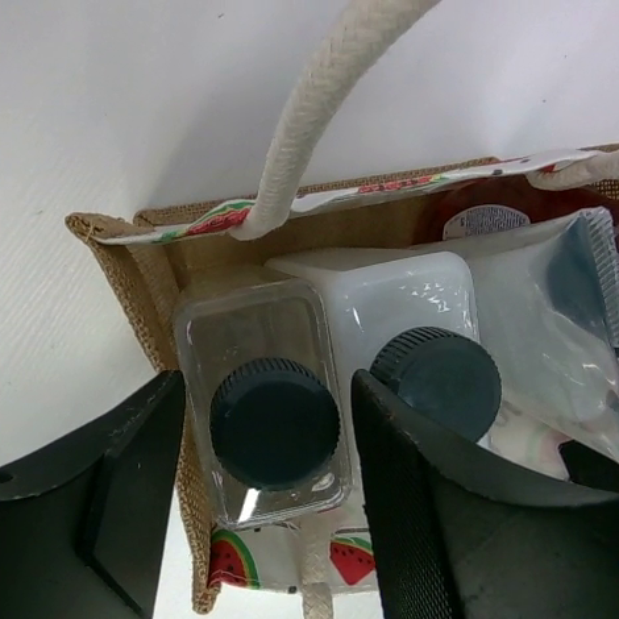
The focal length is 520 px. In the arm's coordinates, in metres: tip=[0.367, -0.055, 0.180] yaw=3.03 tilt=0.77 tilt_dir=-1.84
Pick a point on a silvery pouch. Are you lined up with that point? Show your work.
Silvery pouch: pixel (570, 328)
Going straight down, the gripper lands at: (264, 383)
Error right in the image ≈ 0.080 m
Error up in the image ≈ 0.017 m
Image right, in the arm's axes = (cos(yaw), sin(yaw)) = (cos(3.03), sin(3.03)) = (-0.994, 0.111)
Image up, in the arm's axes = (-sin(yaw), cos(yaw)) = (-0.111, -0.994)
Move = error right · image right + error up · image up = 0.080 · (-0.994, 0.111) + 0.017 · (-0.111, -0.994) = (-0.081, -0.008) m
Target = tip + move = (0.367, -0.055) + (-0.081, -0.008) = (0.286, -0.063) m
Length of the move = √((-0.081)² + (-0.008)²) = 0.081 m
Lined up (within 0.02 m)? 0.081 ≥ 0.02, so no
